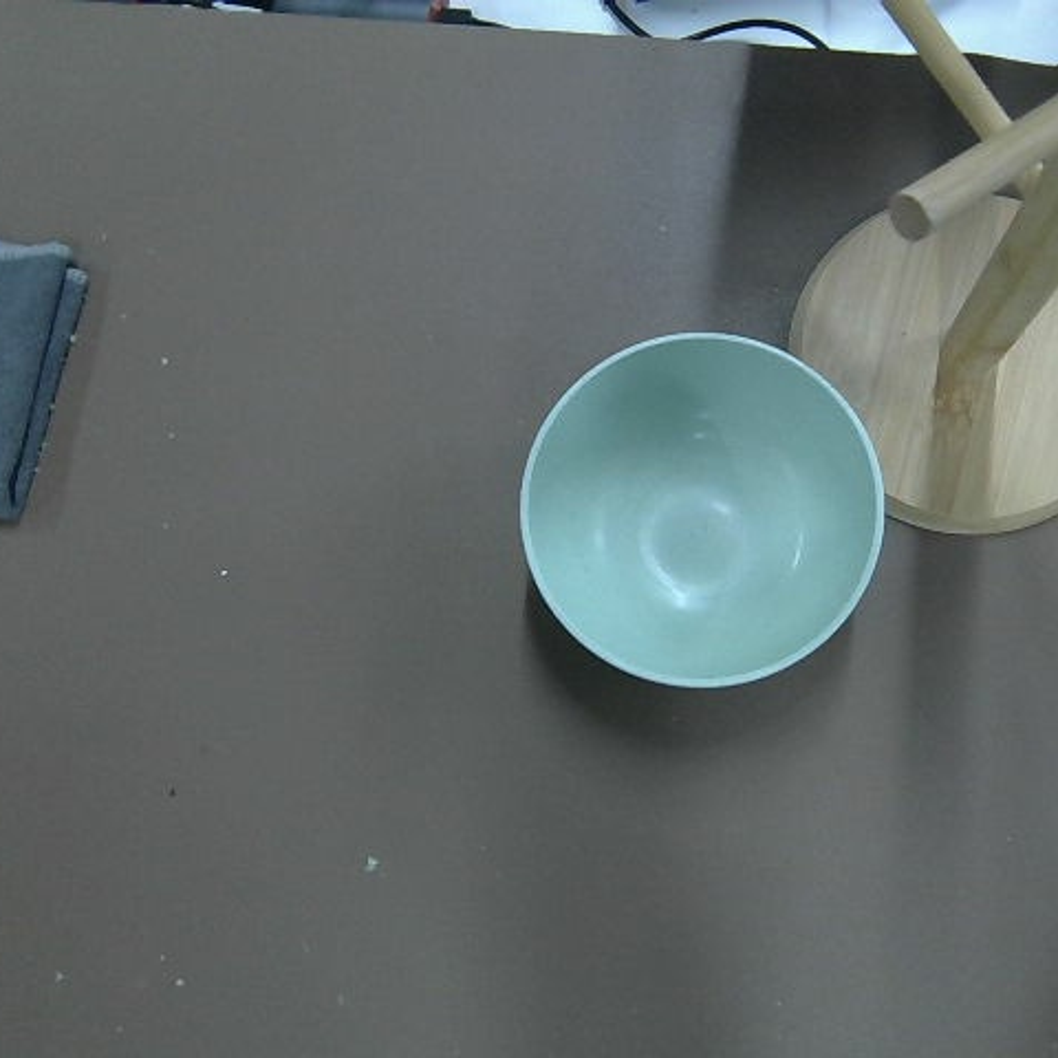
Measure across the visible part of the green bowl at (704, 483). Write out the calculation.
Real size ≈ 13.3 cm
Edge pixels: (521, 510), (882, 510)
Apparent size = 882 - 521 = 361 px
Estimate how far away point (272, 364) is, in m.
0.45
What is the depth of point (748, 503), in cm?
42.1
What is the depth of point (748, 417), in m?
0.41
